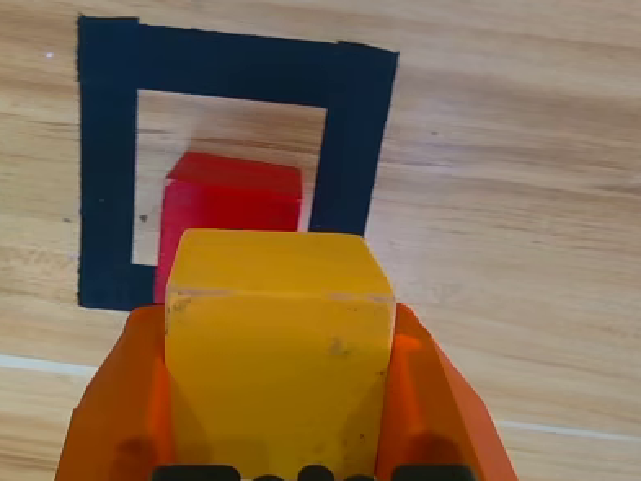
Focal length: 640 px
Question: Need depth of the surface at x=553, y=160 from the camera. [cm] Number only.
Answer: 22.2

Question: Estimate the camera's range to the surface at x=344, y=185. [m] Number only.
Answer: 0.222

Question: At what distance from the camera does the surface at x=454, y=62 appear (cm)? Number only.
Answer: 21.0

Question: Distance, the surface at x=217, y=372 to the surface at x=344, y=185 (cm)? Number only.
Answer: 11.3

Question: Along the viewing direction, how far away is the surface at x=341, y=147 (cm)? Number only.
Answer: 21.8

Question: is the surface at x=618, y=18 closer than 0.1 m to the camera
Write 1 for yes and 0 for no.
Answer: 0

